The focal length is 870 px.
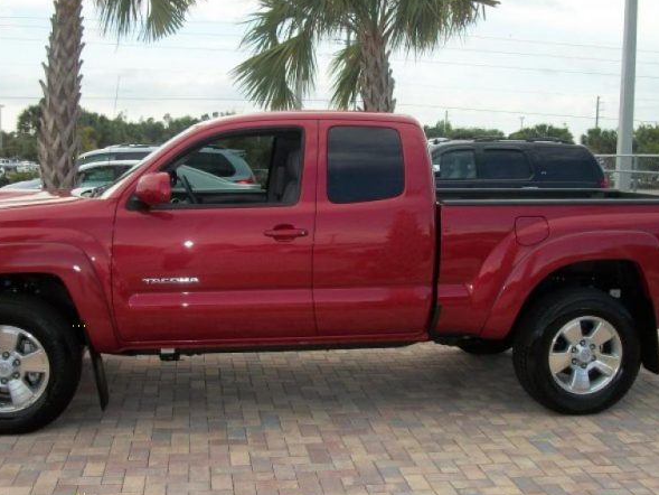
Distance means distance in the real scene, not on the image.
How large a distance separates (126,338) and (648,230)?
336 cm

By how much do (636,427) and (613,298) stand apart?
0.83 m

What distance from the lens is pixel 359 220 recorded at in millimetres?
5317

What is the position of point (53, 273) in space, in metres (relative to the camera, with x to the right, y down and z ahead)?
(-1.62, 0.15, 5.01)

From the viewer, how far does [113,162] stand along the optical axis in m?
14.1

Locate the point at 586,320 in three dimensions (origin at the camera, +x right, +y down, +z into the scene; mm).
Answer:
(1654, 473, 5628)

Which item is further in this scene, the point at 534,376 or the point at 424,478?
the point at 534,376

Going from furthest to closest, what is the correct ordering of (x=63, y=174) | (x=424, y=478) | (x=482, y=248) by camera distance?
(x=63, y=174)
(x=482, y=248)
(x=424, y=478)

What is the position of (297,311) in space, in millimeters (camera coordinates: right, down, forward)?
(-198, 392, 5262)

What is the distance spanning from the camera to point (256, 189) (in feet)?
19.2

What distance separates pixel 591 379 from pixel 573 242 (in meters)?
0.92

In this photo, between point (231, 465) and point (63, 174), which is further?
point (63, 174)

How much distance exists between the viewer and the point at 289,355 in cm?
722

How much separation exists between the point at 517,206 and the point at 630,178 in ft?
40.9

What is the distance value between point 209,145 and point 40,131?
8.29 meters

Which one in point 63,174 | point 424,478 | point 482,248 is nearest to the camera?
point 424,478

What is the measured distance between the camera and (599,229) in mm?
5542

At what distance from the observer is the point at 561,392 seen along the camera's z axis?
5.60 m

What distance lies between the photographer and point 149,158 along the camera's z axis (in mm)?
5336

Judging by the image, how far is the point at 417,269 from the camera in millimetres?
5394

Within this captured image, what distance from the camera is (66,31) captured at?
1241cm

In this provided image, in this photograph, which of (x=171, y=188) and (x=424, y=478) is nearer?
(x=424, y=478)

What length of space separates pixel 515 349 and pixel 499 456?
2.95 feet
